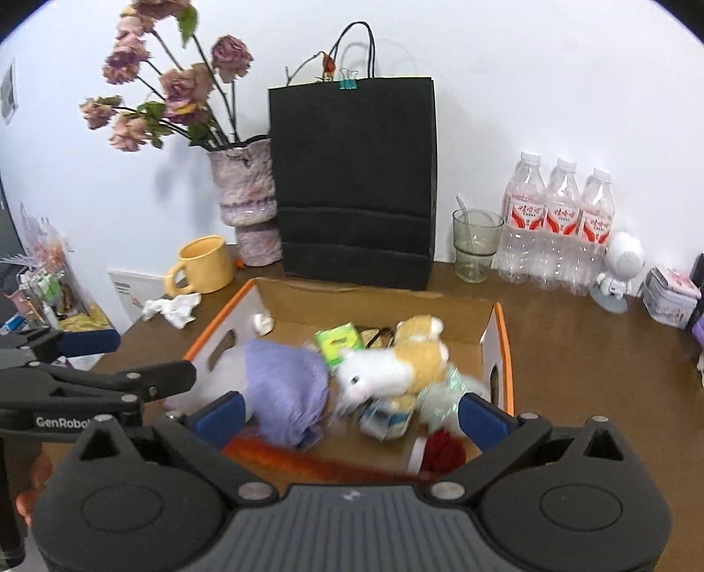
Between point (243, 272) and point (478, 540), the more distant from the lens is point (243, 272).
Between point (323, 459) and point (226, 429), the more distant from the lens is point (323, 459).
Between point (223, 113) and point (240, 361), the more distant from the lens is point (223, 113).
The camera is separated from point (543, 383) by 35 centimetres.
